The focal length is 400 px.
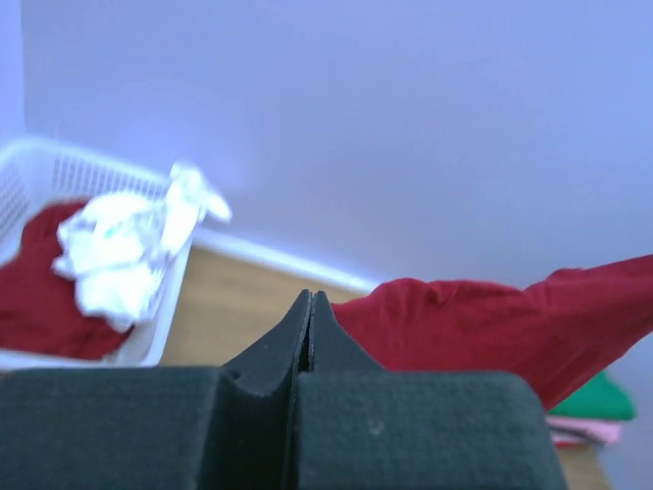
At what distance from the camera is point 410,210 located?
750mm

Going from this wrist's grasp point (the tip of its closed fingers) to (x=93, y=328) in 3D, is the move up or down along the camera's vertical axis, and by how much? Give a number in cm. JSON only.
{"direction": "down", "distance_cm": 8.0}

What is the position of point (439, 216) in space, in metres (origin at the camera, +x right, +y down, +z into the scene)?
(0.210, -0.063, 0.764)

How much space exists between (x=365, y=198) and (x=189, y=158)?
30.9cm

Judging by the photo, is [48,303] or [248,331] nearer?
[48,303]

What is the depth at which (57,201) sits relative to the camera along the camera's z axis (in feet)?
2.043

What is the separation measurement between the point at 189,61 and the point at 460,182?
47.9 cm

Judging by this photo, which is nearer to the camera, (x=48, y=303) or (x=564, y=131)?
(x=48, y=303)

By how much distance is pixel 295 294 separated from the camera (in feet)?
2.468

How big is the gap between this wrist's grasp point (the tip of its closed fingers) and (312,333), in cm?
4.9

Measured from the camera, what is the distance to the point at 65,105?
1.913 ft

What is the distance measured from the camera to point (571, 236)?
81.6 centimetres

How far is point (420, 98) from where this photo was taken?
1.985 feet

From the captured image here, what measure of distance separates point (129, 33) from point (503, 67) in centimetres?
52.4

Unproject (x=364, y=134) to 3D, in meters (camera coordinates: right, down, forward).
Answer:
(0.057, -0.185, 0.639)

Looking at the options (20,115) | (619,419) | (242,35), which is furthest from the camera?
(619,419)

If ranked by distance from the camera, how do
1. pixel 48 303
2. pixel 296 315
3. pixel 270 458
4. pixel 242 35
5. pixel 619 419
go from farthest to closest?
1. pixel 619 419
2. pixel 242 35
3. pixel 48 303
4. pixel 296 315
5. pixel 270 458

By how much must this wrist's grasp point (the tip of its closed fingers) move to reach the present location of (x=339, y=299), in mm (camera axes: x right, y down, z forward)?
(26, 80, 649)

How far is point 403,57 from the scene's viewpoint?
0.564m

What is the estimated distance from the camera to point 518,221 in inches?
30.72

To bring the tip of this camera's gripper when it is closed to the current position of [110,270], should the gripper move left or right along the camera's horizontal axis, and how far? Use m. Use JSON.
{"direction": "left", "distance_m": 0.278}

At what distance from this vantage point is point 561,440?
76.5 centimetres

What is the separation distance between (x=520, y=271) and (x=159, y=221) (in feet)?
2.428

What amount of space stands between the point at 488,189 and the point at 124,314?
623 millimetres

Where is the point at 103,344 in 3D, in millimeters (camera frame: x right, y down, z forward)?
(-288, 121, 505)

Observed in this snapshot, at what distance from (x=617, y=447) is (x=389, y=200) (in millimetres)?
703

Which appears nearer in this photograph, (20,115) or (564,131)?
(20,115)
